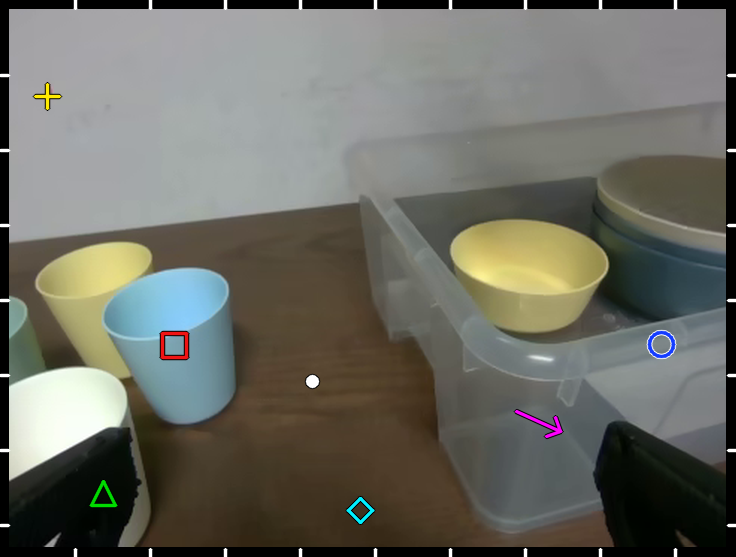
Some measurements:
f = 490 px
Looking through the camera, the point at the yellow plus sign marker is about 19 in away.
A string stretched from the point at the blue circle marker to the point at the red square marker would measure 9 in.
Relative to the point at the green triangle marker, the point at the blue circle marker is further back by 3 in.
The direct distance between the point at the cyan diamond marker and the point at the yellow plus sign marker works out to 20 in.
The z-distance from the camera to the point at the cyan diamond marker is 10 in.
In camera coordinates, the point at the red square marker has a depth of 11 in.
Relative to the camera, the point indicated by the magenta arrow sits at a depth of 8 in.
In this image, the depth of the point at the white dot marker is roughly 14 in.
